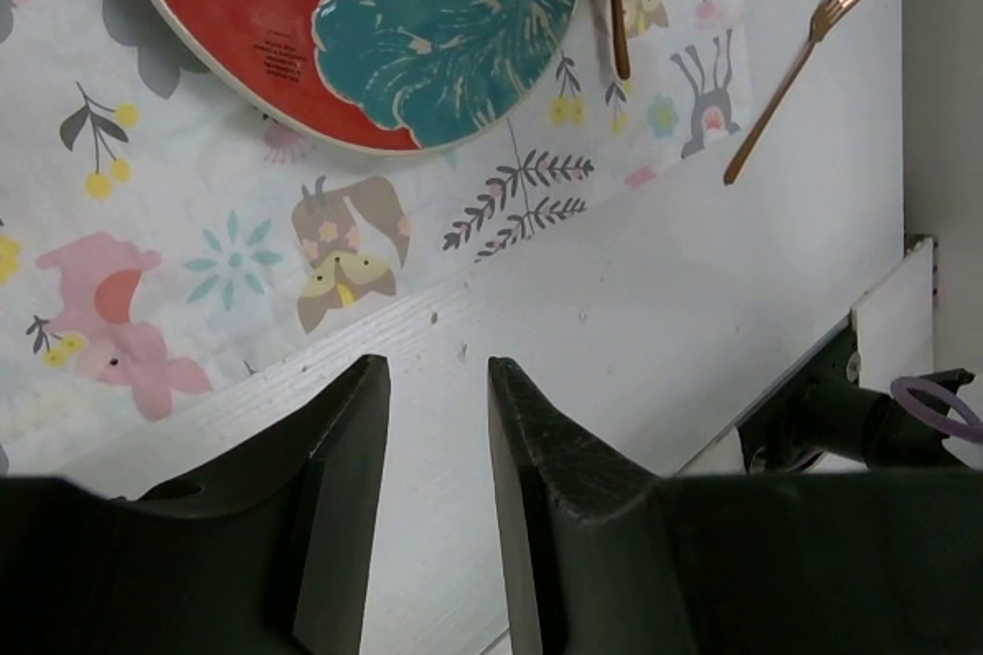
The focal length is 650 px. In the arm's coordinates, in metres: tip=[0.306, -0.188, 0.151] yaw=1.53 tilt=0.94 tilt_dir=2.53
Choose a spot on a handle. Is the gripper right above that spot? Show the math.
Handle: at (739, 160)
Going straight down, the gripper lands at: (244, 301)
Offset right in the picture ~ 0.360 m
Offset up in the picture ~ 0.068 m
Picture right, in the arm's axes = (cos(yaw), sin(yaw)) = (cos(1.53), sin(1.53)) = (0.041, 0.999)
Picture up, in the arm's axes = (-sin(yaw), cos(yaw)) = (-0.999, 0.041)
Move = offset right * picture right + offset up * picture up = 0.360 * (0.041, 0.999) + 0.068 * (-0.999, 0.041) = (-0.053, 0.362) m
Target = tip + move = (0.306, -0.188) + (-0.053, 0.362) = (0.253, 0.174) m
Distance to move = sqrt((-0.053)**2 + 0.362**2) = 0.366 m
Lined up (within 0.02 m)? 0.366 >= 0.02, so no
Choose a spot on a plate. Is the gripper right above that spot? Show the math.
Plate: at (386, 23)
Going straight down, the gripper lands at: (244, 301)
Offset right in the picture ~ 0.061 m
Offset up in the picture ~ 0.114 m
Picture right, in the arm's axes = (cos(yaw), sin(yaw)) = (cos(1.53), sin(1.53)) = (0.041, 0.999)
Picture up, in the arm's axes = (-sin(yaw), cos(yaw)) = (-0.999, 0.041)
Move = offset right * picture right + offset up * picture up = 0.061 * (0.041, 0.999) + 0.114 * (-0.999, 0.041) = (-0.111, 0.066) m
Target = tip + move = (0.306, -0.188) + (-0.111, 0.066) = (0.195, -0.122) m
Distance to move = sqrt((-0.111)**2 + 0.066**2) = 0.129 m
Lined up (within 0.02 m)? 0.129 >= 0.02, so no
